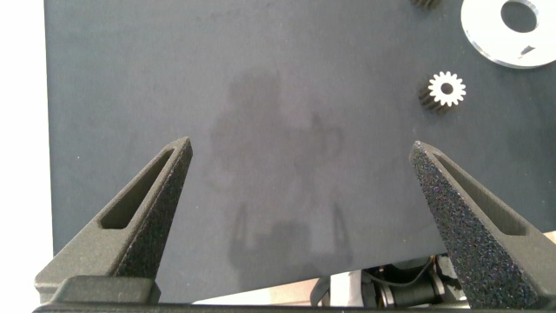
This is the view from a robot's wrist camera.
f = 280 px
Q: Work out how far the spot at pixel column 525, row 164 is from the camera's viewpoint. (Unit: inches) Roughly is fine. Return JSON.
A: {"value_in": 13}
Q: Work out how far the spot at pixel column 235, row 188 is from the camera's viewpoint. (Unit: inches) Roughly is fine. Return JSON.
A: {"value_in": 13}
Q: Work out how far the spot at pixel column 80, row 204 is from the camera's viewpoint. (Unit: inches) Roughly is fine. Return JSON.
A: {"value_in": 13}
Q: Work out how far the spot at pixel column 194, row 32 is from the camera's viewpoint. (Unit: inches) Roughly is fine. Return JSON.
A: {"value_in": 14}
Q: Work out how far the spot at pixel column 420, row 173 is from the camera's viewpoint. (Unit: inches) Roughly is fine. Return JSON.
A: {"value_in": 5}
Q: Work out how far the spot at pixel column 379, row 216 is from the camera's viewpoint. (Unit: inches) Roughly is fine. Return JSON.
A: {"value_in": 13}
